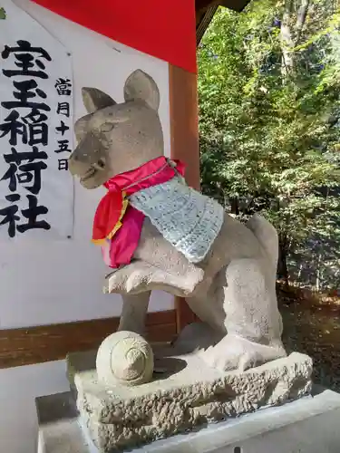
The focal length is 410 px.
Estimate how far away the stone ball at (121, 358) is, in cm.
97.1
